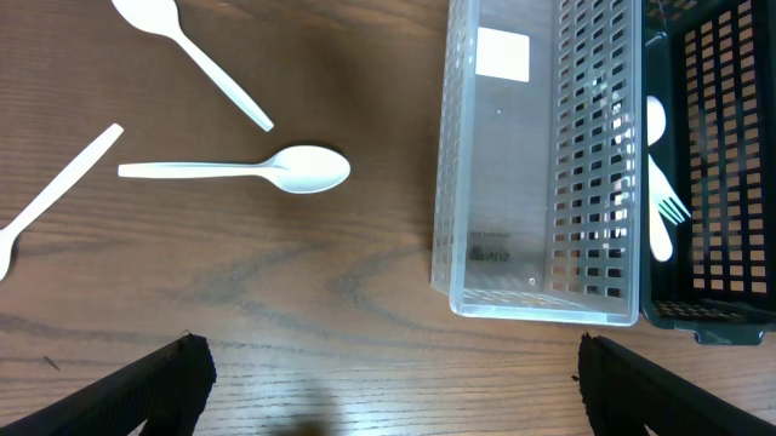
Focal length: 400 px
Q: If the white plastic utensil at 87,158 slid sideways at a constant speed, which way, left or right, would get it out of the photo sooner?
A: Left
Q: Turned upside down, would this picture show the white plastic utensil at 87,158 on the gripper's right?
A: Yes
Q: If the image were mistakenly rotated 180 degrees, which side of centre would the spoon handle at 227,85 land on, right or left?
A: Right
